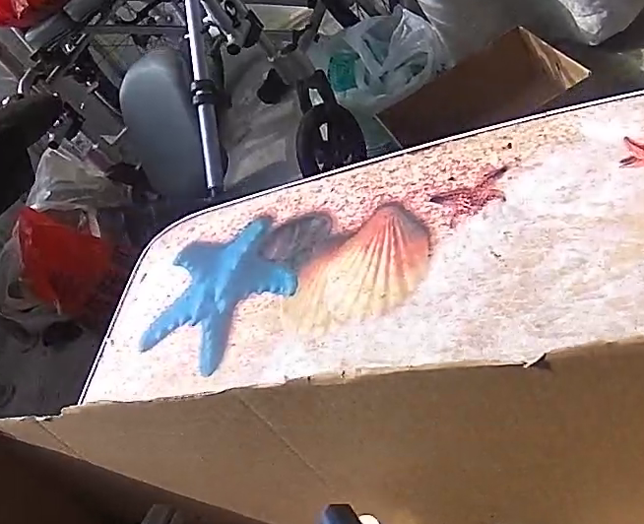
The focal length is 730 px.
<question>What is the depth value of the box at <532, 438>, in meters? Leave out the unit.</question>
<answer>0.204</answer>
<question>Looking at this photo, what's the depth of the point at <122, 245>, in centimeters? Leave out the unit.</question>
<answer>134.1</answer>
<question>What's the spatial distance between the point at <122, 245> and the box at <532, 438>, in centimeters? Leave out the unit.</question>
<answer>121.8</answer>
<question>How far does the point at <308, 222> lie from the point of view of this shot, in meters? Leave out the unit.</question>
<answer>0.471</answer>
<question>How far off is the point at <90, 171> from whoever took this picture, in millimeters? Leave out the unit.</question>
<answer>1467</answer>
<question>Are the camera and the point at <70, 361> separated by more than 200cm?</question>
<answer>no</answer>
